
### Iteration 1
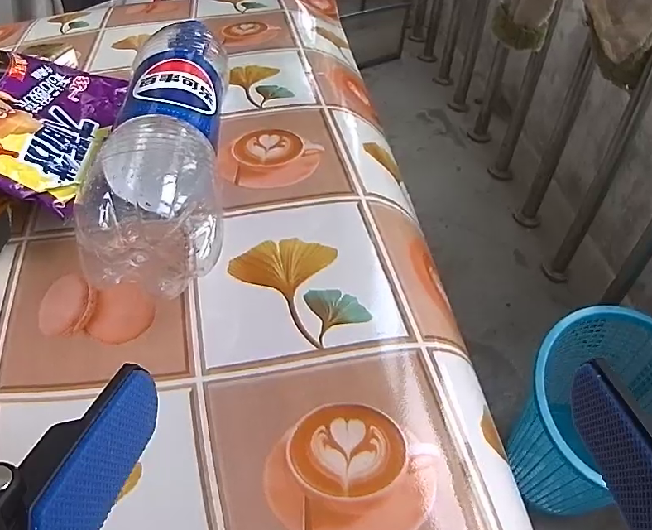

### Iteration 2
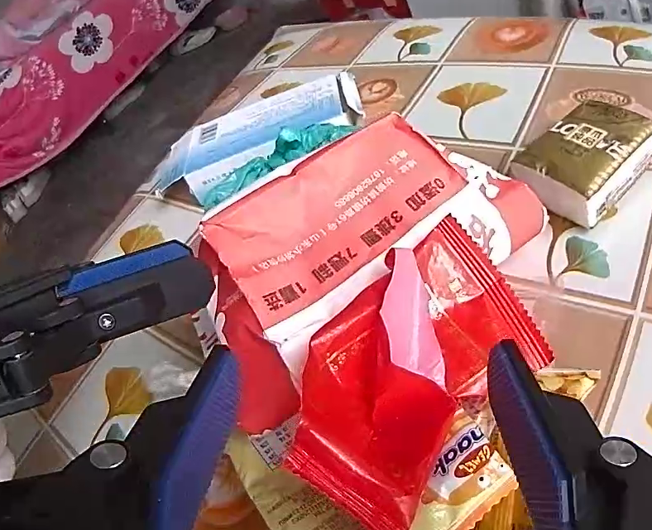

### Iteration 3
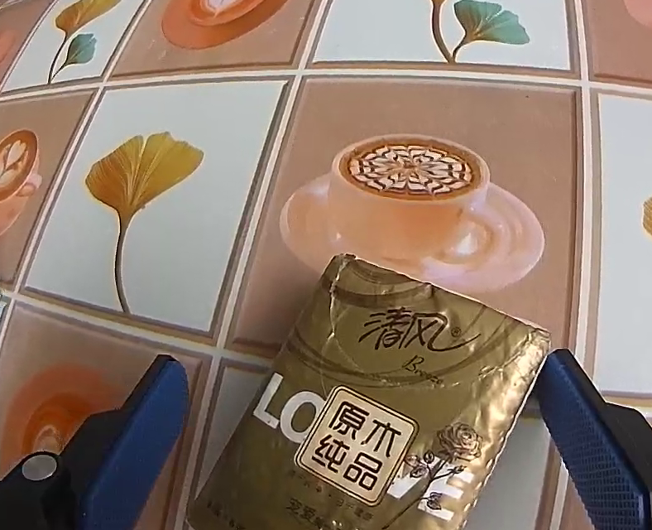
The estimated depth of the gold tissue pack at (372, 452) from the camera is 9cm.
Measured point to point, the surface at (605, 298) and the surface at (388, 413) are 7cm apart.
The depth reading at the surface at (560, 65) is 14cm.
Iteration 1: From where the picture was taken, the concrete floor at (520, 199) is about 103cm away.
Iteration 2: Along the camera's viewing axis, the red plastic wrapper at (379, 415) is 15cm out.
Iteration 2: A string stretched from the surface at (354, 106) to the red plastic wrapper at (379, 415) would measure 24cm.
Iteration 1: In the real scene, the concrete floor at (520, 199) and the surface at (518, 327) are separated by 35cm, point to point.
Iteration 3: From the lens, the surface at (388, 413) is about 9cm away.
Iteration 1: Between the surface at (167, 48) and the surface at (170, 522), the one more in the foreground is the surface at (170, 522).
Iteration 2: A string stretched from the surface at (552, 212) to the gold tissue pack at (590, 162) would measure 4cm.
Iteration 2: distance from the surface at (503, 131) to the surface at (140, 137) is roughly 172cm
